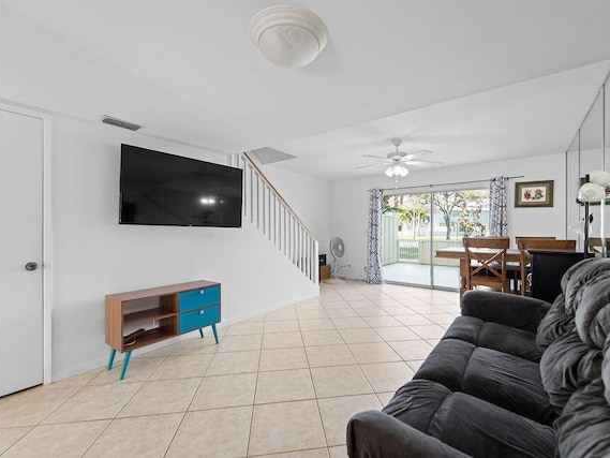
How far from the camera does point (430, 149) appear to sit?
3.87 m

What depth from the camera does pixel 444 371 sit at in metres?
1.31

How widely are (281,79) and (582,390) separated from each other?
2.15 meters

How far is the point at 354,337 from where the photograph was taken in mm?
2980

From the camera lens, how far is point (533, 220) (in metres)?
4.23

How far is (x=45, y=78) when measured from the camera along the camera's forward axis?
1.82m

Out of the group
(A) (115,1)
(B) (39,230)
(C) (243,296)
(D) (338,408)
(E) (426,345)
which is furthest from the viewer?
(C) (243,296)

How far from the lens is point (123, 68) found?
171 cm

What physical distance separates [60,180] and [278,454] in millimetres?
2635

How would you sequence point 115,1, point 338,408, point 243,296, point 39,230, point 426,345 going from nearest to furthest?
1. point 115,1
2. point 338,408
3. point 39,230
4. point 426,345
5. point 243,296

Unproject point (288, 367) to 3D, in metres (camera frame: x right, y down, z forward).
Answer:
(-0.13, 1.24, 2.38)

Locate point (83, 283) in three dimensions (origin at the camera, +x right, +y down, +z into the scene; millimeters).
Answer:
(-1921, 478, 2418)

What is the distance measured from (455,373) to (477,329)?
70cm

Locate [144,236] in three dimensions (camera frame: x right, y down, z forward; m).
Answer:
(-1.61, 0.08, 2.77)

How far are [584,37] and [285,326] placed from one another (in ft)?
11.4

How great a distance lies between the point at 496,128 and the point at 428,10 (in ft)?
8.26

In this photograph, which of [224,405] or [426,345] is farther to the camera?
[426,345]

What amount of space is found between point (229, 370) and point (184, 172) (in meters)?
1.99

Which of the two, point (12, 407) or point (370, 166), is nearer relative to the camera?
point (12, 407)

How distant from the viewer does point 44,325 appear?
7.26 ft

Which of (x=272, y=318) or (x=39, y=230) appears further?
(x=272, y=318)

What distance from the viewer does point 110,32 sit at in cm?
140

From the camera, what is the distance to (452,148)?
3.80 meters
